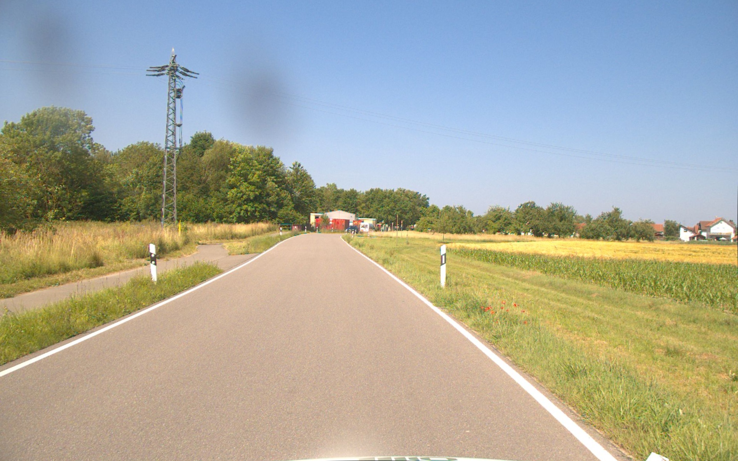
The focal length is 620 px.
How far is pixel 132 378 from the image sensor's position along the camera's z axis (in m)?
6.21

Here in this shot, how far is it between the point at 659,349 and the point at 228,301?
28.0 feet

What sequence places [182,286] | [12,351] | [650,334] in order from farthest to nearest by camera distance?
1. [182,286]
2. [650,334]
3. [12,351]

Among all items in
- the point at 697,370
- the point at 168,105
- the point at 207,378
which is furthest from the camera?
the point at 168,105

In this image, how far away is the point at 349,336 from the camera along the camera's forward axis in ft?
28.8

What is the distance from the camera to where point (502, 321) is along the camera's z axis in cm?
918

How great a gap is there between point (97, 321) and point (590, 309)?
13.7 m

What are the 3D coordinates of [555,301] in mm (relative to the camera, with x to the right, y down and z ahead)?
(5995, 2356, 20571)

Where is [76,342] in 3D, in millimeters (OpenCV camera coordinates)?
(-3959, 1467, 8237)

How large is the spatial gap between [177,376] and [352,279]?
12.5m

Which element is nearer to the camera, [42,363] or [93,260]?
[42,363]

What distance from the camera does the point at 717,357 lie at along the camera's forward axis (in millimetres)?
11349

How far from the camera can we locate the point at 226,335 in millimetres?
8905

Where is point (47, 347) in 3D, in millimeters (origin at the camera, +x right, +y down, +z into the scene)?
(-4219, 1477, 8003)

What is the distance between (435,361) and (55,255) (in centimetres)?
1656

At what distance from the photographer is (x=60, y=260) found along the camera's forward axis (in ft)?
64.9

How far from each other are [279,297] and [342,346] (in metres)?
5.90

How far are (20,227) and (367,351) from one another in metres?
20.7

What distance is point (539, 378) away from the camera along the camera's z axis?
632 centimetres

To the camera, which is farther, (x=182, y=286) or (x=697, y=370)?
(x=182, y=286)

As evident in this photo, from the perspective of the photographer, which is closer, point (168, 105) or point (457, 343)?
point (457, 343)

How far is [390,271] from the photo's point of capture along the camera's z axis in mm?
22459

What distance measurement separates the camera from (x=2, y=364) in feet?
22.9
